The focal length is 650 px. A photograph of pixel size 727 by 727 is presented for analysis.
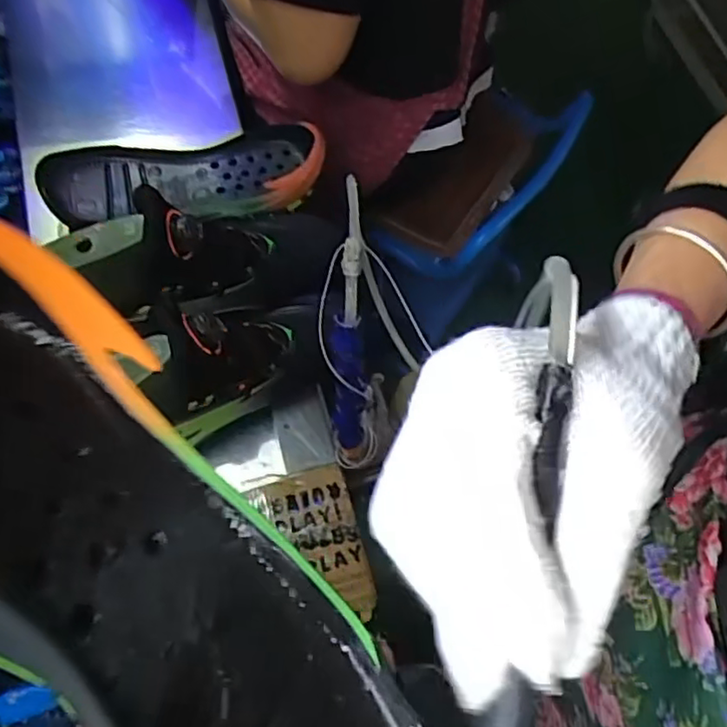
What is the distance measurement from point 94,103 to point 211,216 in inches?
41.88

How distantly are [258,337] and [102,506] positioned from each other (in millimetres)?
342

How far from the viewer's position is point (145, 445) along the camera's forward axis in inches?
8.60

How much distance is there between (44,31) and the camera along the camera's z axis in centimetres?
137.4

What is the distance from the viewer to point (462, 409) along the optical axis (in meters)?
0.208

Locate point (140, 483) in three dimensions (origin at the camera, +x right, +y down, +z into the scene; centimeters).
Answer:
(-7.4, 4.0, 21.3)

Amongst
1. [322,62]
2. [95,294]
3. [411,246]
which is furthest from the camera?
[411,246]

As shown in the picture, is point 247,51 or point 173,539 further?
point 247,51

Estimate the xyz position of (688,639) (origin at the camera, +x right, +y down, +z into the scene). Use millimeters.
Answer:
(145, 123, 289)

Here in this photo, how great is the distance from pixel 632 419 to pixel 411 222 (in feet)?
2.536

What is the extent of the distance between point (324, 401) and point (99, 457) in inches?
15.31

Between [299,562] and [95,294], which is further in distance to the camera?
[299,562]

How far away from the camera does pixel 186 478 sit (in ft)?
0.730

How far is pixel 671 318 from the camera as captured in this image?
0.247 meters

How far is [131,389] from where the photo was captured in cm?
21.6

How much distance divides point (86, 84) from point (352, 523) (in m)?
1.350

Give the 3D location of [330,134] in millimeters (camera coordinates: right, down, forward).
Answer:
(-41, -288, 817)

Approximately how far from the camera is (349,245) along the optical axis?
46.0cm

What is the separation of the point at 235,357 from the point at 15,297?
326 millimetres

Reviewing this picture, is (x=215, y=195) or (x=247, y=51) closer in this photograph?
(x=215, y=195)

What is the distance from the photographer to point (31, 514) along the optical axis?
0.611 feet

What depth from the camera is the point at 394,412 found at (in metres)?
0.645

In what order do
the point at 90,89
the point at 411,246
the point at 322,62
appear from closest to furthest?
the point at 322,62 < the point at 411,246 < the point at 90,89
